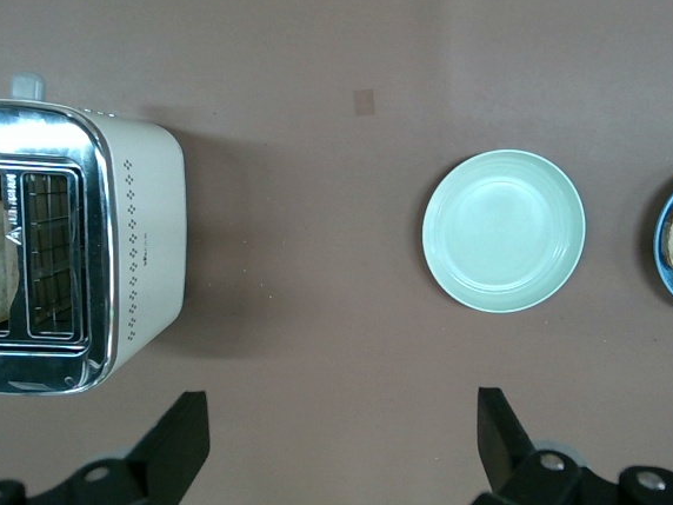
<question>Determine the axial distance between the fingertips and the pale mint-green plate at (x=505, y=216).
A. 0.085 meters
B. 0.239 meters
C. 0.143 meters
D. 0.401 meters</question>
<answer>D</answer>
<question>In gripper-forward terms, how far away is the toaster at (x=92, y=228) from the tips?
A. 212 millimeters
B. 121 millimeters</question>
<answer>A</answer>
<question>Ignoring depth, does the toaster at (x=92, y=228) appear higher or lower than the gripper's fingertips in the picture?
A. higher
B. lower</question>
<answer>A</answer>
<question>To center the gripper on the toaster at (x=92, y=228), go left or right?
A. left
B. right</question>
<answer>A</answer>
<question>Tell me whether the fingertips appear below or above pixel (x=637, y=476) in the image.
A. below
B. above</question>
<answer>B</answer>
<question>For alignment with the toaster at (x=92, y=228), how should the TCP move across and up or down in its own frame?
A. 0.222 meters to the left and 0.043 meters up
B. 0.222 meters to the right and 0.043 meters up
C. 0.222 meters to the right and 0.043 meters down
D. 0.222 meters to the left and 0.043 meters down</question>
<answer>A</answer>
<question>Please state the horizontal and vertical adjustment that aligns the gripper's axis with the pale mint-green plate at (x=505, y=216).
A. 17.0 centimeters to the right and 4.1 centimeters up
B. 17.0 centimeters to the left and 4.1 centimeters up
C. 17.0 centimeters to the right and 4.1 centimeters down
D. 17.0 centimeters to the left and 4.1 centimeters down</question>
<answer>A</answer>
